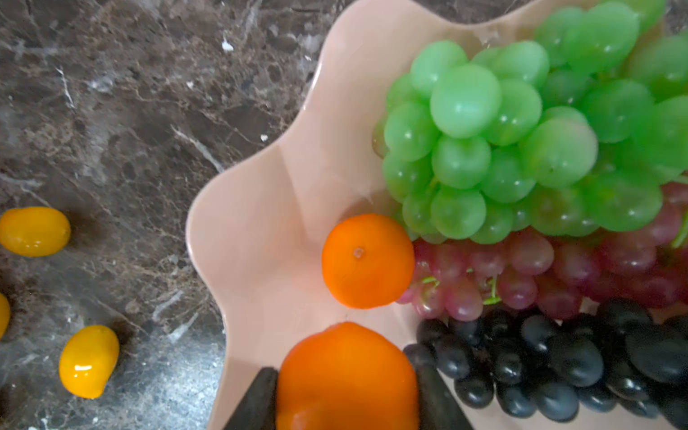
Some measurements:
Less than 300 mm from the camera: is that where the dark brown marble bench at pixel x=103, y=82 is? True or false?
true
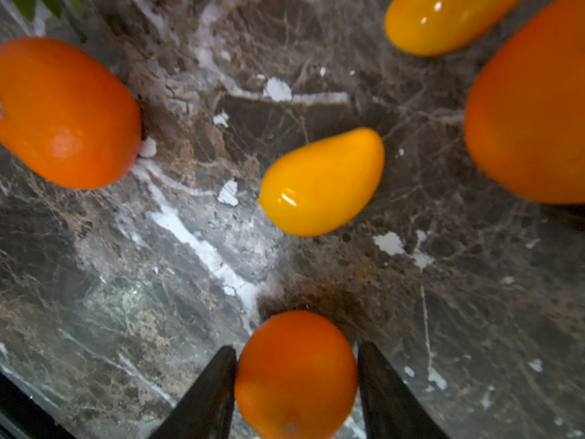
Less than 50 mm from the camera: is that where the clamped tangerine at pixel x=295, y=380 is? True or false?
false
